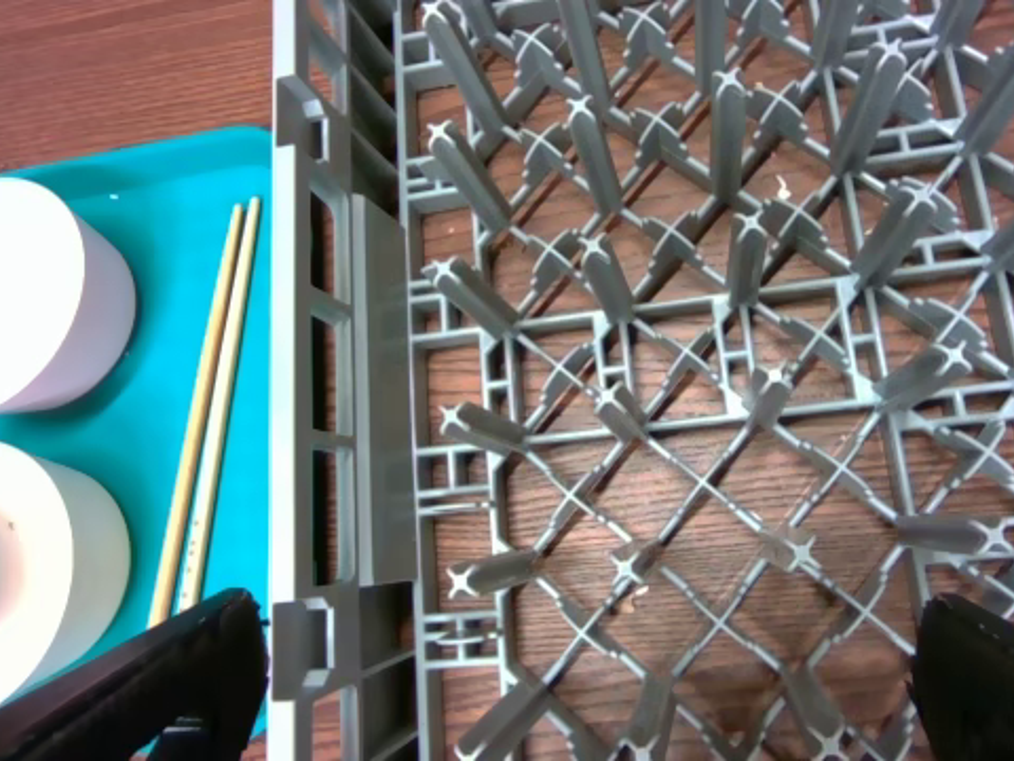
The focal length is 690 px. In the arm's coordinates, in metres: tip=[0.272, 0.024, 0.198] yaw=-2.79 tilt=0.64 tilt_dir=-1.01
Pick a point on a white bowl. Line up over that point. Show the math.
White bowl: at (24, 275)
Spot straight below the gripper: (660, 551)
Offset right in the image ≈ -0.296 m
Offset up in the image ≈ 0.121 m
Image right, in the arm's axes = (cos(yaw), sin(yaw)) = (cos(-2.79), sin(-2.79)) = (-0.939, -0.344)
Image up, in the arm's axes = (-sin(yaw), cos(yaw)) = (0.344, -0.939)
Move = offset right * image right + offset up * image up = -0.296 * (-0.939, -0.344) + 0.121 * (0.344, -0.939) = (0.320, -0.012) m
Goal = tip + move = (0.272, 0.024) + (0.320, -0.012) = (0.592, 0.012) m
Length of the move = sqrt(0.320^2 + (-0.012)^2) = 0.320 m
Lined up already (within 0.02 m)? 0.320 >= 0.02, so no
